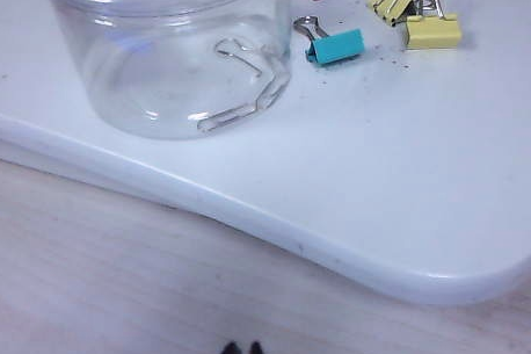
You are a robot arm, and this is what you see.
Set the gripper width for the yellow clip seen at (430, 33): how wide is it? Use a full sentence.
Width-wise, the yellow clip seen at (430, 33) comes in at 1.6 centimetres.
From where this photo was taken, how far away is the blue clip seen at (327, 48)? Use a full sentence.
From the viewpoint of this photo, the blue clip seen at (327, 48) is 25.3 centimetres away.
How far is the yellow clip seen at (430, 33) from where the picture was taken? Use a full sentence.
The range from the camera to the yellow clip seen at (430, 33) is 26.5 centimetres.
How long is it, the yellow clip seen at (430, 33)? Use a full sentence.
The longest measurement of the yellow clip seen at (430, 33) is around 2.7 centimetres.
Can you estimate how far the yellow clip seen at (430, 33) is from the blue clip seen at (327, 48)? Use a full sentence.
The straight-line distance between the blue clip seen at (327, 48) and the yellow clip seen at (430, 33) is 5.5 centimetres.
